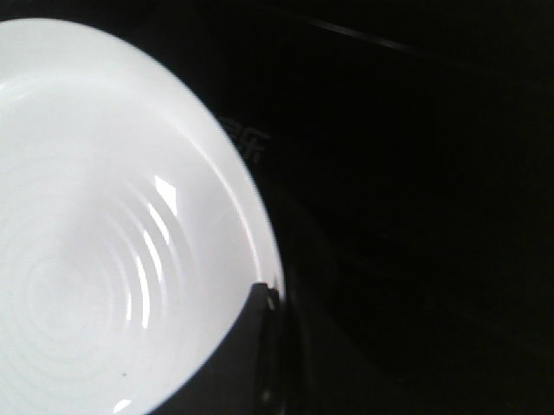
**Which of the spot at column 249, row 300 and the plate at column 104, row 226 is at the front, depth-wise? Return JSON.**
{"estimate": "spot at column 249, row 300"}

**Which of the spot at column 210, row 157 and the spot at column 193, row 48 is at the front, depth-wise? Return JSON.**
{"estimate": "spot at column 210, row 157"}

**Depth reading at the spot at column 17, row 396? I need it in m. Return JSON.**
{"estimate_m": 0.144}

**How far is the spot at column 114, row 62 from where the picture was taken? I need it in m. Return JSON.**
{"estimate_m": 0.142}

**In this picture, how far from the camera is the spot at column 31, row 265? I need it in m. Return JSON.**
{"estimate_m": 0.147}

**Give the depth of the spot at column 17, row 158 relative to the camera. I need it in m. Return JSON.**
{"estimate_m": 0.148}

